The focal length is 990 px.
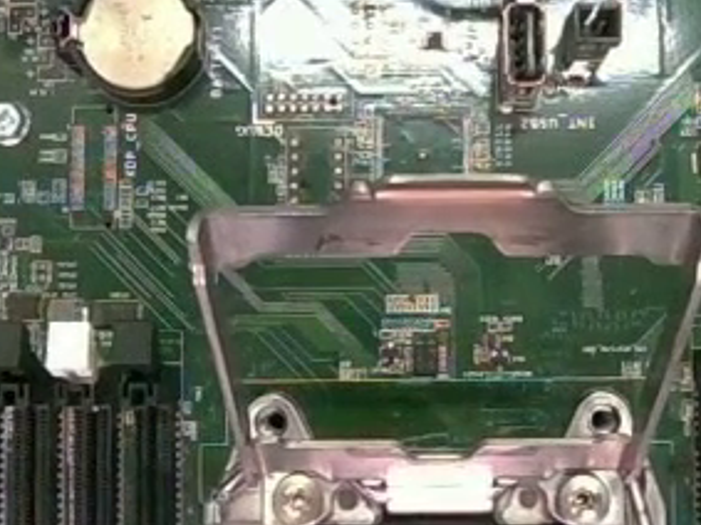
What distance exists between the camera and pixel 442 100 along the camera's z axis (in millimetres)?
171

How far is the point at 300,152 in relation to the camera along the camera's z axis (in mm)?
172

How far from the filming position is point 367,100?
0.172 meters

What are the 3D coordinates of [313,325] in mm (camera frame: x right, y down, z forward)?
(-6, 11, 168)

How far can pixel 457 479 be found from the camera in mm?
159

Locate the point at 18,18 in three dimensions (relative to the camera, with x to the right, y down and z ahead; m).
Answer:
(-0.058, -0.043, 0.176)

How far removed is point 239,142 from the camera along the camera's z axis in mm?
172

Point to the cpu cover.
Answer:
[348,216]

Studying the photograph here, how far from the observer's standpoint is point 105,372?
0.522 feet

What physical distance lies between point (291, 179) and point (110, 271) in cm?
3.5

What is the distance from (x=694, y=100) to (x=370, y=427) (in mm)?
79

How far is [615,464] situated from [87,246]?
3.81 inches

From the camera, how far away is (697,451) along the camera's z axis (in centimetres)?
16.1

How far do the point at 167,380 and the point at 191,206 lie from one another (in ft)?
0.098

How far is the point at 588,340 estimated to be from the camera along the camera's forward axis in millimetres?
165
